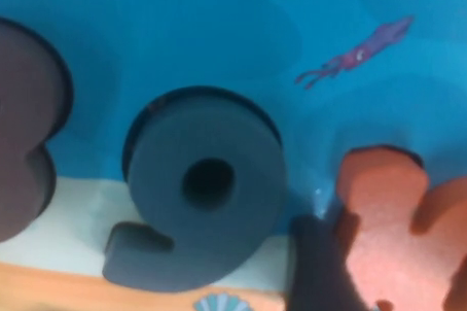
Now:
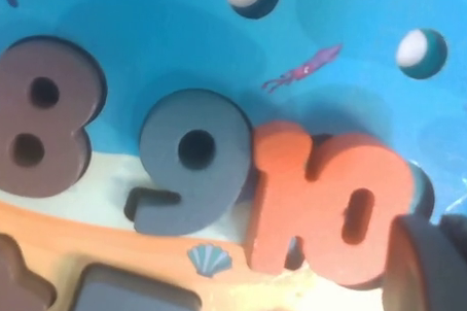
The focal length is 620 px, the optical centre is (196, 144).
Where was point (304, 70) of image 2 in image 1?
[357, 56]
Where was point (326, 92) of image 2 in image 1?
[388, 86]
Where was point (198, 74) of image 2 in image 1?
[203, 65]
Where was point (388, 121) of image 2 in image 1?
out of view
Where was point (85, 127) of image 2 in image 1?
[45, 143]
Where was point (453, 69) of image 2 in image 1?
out of view
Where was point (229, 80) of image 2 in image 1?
[249, 73]
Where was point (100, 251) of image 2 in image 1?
[75, 306]
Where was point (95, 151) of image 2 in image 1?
[61, 176]
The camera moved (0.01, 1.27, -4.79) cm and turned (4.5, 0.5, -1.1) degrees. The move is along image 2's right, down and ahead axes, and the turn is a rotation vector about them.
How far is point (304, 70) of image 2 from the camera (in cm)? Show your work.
In image 1: (357, 56)
Lens distortion: small
Without the rotation = (357, 56) rotated by (-4.5, -0.5, 1.1) degrees = (351, 108)
Parallax in x = 351 - 304 = 47 px
Pixels from centre = 351 - 196 = 155 px
Depth = (focal length · move right - pixels from centre · move ahead) / parallax = (620 · 0.01 - 155 · (-4.79)) / 47 = (6.2 - (-742.45)) / 47 = 748.65 / 47 = 15.9 cm
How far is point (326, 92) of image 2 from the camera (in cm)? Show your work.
In image 1: (388, 86)
Lens distortion: small
Without the rotation = (388, 86) rotated by (-4.5, -0.5, 1.1) degrees = (382, 139)
Parallax in x = 382 - 326 = 56 px
Pixels from centre = 382 - 196 = 186 px
Depth = (focal length · move right - pixels from centre · move ahead) / parallax = (620 · 0.01 - 186 · (-4.79)) / 56 = (6.2 - (-890.94)) / 56 = 897.14 / 56 = 16.0 cm
